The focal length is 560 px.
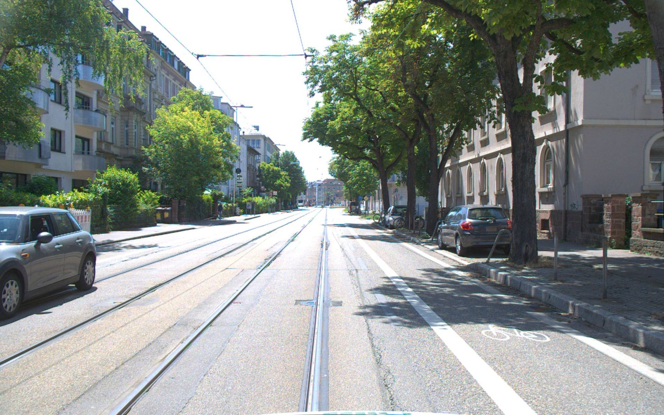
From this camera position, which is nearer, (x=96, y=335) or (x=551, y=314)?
(x=96, y=335)

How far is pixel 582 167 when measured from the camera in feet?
64.2

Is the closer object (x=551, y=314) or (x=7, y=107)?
(x=551, y=314)

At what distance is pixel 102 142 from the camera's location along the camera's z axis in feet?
137

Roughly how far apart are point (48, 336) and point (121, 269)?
6654 mm

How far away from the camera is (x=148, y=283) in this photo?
1081cm

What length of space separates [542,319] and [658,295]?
2.32 metres

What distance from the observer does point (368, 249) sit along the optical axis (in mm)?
18195

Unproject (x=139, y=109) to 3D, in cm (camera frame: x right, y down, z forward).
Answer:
(-1678, -762, 4742)

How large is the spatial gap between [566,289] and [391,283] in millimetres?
3137

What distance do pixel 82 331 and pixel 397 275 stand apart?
22.5 ft

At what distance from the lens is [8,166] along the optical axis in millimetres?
29901

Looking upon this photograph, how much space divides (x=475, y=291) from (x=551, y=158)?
1421 centimetres

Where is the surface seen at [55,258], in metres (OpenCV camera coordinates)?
(-4.38, 0.80, 8.67)

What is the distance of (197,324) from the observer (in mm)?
7188

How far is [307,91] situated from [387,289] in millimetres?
22572

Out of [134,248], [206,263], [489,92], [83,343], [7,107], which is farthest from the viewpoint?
[489,92]

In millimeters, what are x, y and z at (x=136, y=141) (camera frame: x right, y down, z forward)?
(-17379, -5108, 48257)

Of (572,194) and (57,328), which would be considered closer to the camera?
(57,328)

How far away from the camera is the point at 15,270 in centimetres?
758

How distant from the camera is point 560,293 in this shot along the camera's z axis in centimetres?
919

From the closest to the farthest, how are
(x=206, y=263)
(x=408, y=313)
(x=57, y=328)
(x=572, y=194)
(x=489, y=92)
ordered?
(x=57, y=328) < (x=408, y=313) < (x=206, y=263) < (x=572, y=194) < (x=489, y=92)

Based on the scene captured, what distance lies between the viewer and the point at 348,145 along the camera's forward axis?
144ft
